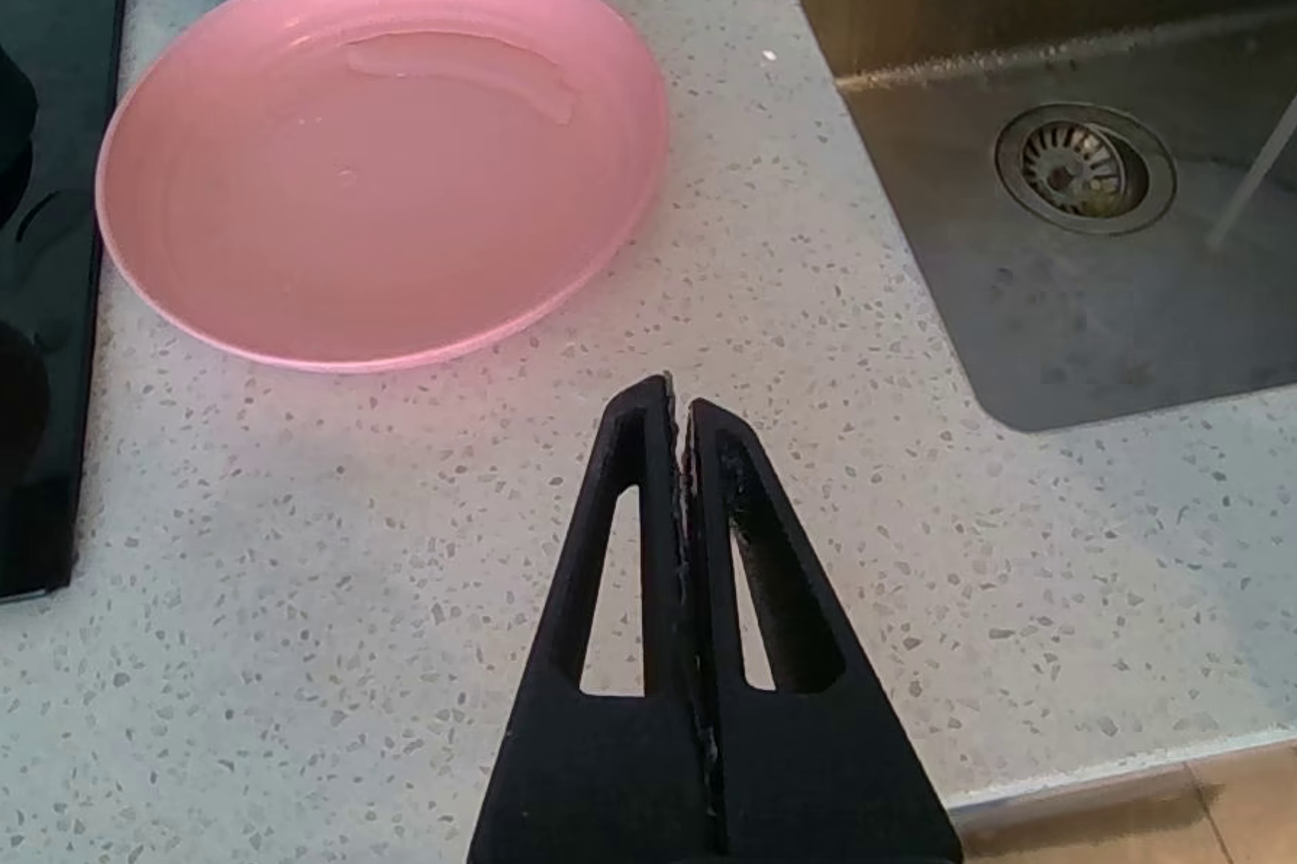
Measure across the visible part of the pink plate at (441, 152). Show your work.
Real span ≈ 20.0 cm
Edge pixels: (97, 191), (666, 128)
Span in pixels = √((666 - 97)² + (191 - 128)²) = 572 px
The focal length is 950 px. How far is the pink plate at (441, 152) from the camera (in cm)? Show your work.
Depth = focal length × real span / span in pixels = 950 × 20.0 / 572 = 33.2 cm
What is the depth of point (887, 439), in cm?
29.3
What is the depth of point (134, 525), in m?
0.29
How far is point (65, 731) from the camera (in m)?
0.27
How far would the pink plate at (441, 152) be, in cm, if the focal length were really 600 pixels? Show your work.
Depth = focal length × real span / span in pixels = 600 × 20.0 / 572 = 21.0 cm
